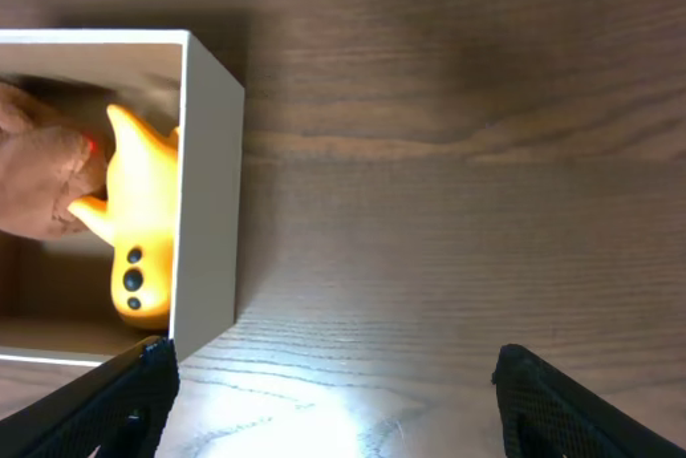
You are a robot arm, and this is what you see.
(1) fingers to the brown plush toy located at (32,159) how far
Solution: 25.7 centimetres
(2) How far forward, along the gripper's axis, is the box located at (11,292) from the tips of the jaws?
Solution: 21.1 centimetres
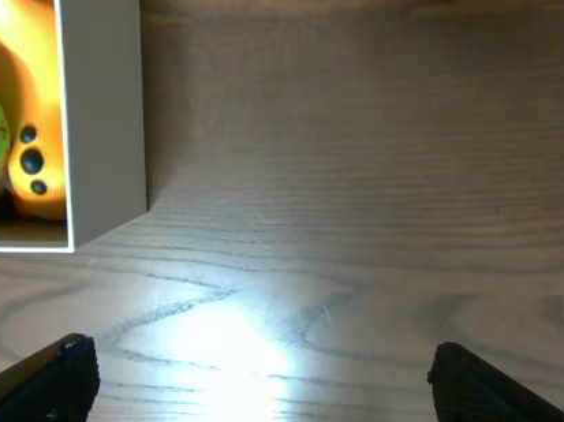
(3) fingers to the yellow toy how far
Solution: 22.8 centimetres
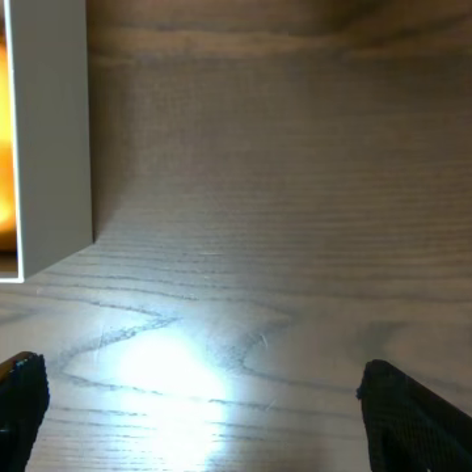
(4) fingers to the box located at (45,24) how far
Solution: 21.5 centimetres
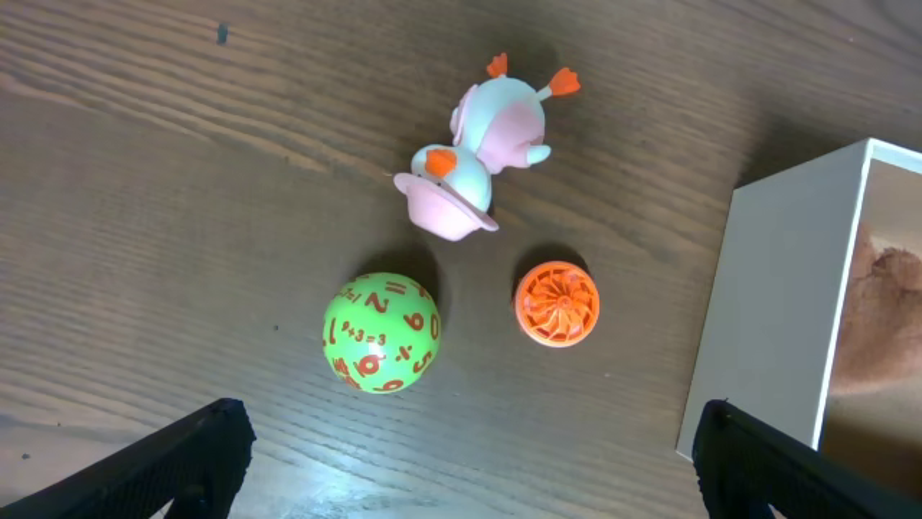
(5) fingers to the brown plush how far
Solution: 29.8 centimetres
